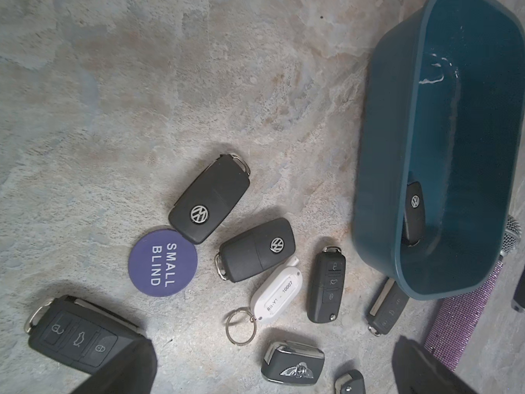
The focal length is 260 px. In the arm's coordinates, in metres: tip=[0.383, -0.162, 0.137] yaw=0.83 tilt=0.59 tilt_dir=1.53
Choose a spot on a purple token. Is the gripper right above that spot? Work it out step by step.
Purple token: at (162, 258)
Going straight down, the gripper lands at: (204, 255)
Error right in the image ≈ -0.030 m
Error up in the image ≈ 0.002 m
Image right, in the arm's axes = (cos(yaw), sin(yaw)) = (cos(0.83), sin(0.83)) = (0.675, 0.738)
Image up, in the arm's axes = (-sin(yaw), cos(yaw)) = (-0.738, 0.675)
Move = error right × image right + error up × image up = -0.030 × (0.675, 0.738) + 0.002 × (-0.738, 0.675) = (-0.022, -0.021) m
Target = tip + move = (0.383, -0.162) + (-0.022, -0.021) = (0.361, -0.183) m
Length of the move = √((-0.022)² + (-0.021)²) = 0.030 m
Lined up (within 0.02 m)? 0.030 ≥ 0.02, so no
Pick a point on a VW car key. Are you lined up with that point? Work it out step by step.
VW car key: at (80, 334)
Going straight down, the gripper lands at: (204, 255)
Error right in the image ≈ -0.079 m
Error up in the image ≈ -0.032 m
Image right, in the arm's axes = (cos(yaw), sin(yaw)) = (cos(0.83), sin(0.83)) = (0.675, 0.738)
Image up, in the arm's axes = (-sin(yaw), cos(yaw)) = (-0.738, 0.675)
Move = error right × image right + error up × image up = -0.079 × (0.675, 0.738) + (-0.032) × (-0.738, 0.675) = (-0.030, -0.080) m
Target = tip + move = (0.383, -0.162) + (-0.030, -0.080) = (0.353, -0.242) m
Length of the move = √((-0.030)² + (-0.080)²) = 0.085 m
Lined up (within 0.02 m)? 0.085 ≥ 0.02, so no
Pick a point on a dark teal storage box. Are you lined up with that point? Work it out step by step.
Dark teal storage box: at (449, 68)
Going straight down, the gripper lands at: (204, 255)
Error right in the image ≈ 0.282 m
Error up in the image ≈ 0.171 m
Image right, in the arm's axes = (cos(yaw), sin(yaw)) = (cos(0.83), sin(0.83)) = (0.675, 0.738)
Image up, in the arm's axes = (-sin(yaw), cos(yaw)) = (-0.738, 0.675)
Move = error right × image right + error up × image up = 0.282 × (0.675, 0.738) + 0.171 × (-0.738, 0.675) = (0.064, 0.324) m
Target = tip + move = (0.383, -0.162) + (0.064, 0.324) = (0.447, 0.162) m
Length of the move = √(0.064² + 0.324²) = 0.330 m
Lined up (within 0.02 m)? 0.330 ≥ 0.02, so no
